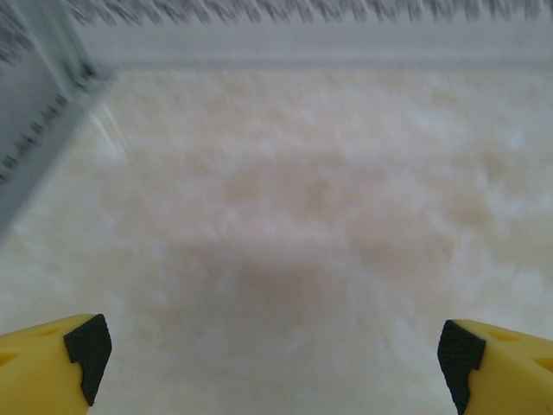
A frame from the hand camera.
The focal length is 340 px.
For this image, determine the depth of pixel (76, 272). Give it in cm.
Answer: 23.8
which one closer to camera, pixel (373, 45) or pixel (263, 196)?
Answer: pixel (263, 196)
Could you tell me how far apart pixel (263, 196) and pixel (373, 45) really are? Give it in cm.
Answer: 25.4
